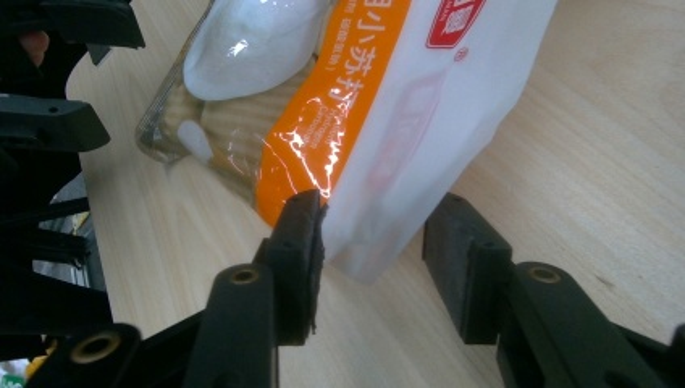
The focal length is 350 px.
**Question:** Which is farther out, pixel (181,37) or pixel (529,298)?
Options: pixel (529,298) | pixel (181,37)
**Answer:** pixel (181,37)

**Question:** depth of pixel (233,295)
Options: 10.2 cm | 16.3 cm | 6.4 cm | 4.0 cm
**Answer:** 6.4 cm

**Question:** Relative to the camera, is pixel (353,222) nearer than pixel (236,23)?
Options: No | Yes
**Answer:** Yes

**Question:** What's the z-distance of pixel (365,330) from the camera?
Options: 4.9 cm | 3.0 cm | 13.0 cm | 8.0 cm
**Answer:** 13.0 cm

